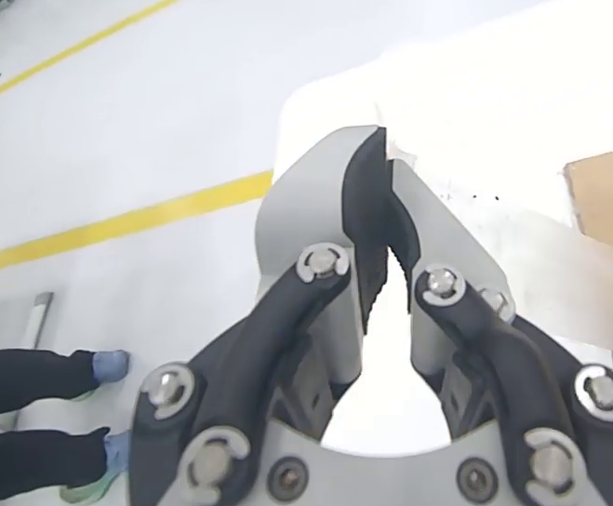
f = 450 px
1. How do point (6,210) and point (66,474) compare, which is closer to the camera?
point (66,474)
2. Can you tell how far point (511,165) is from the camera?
0.46 m
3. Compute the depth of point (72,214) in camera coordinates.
2.08 m
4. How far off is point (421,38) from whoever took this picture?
1.39 m
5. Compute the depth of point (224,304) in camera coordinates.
1.45 m
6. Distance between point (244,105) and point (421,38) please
0.74 m
